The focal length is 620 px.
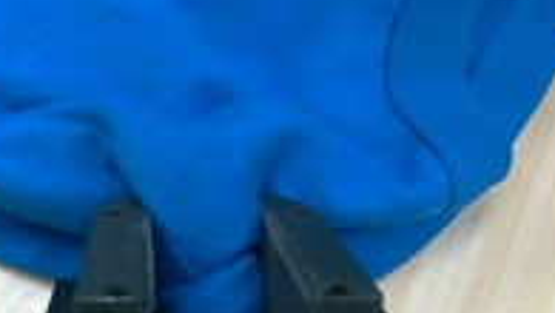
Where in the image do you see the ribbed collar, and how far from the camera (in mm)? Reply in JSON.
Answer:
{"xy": [459, 78], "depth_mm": 144}

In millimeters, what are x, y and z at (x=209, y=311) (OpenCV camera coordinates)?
(-10, 23, 89)

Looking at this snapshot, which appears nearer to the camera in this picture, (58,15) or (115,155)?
(115,155)

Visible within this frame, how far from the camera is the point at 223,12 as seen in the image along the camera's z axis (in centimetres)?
14.6

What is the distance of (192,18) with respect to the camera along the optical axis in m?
0.141

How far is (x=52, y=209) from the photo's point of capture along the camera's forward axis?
9.3 centimetres

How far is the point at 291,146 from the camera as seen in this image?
0.115 meters

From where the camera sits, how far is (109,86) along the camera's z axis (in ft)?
0.388

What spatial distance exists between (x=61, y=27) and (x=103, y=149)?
36 millimetres

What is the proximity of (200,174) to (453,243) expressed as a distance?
4.9 centimetres

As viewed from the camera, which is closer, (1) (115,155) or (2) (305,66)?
(1) (115,155)

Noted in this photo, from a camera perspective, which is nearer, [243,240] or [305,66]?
[243,240]

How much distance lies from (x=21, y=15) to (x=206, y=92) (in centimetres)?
4.2

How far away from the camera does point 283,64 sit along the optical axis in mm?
138

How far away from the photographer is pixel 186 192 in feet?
0.325

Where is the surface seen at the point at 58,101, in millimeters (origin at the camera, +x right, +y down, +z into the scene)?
(-41, -11, 112)

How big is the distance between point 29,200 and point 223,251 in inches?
1.25

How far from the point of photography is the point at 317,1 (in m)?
0.158
